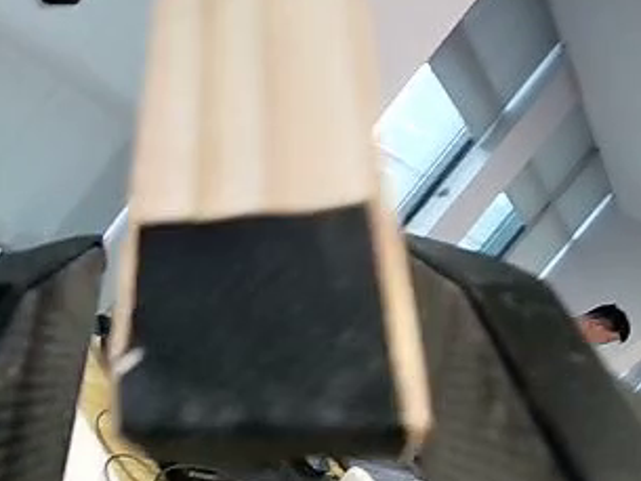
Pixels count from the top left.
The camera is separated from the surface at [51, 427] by 0.079 m.
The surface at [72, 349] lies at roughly 0.085 m from the camera.
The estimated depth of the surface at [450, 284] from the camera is 0.082 m.
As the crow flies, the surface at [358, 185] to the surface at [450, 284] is 0.018 m.
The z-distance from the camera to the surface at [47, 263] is 0.082 m.
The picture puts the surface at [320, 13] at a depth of 0.087 m.
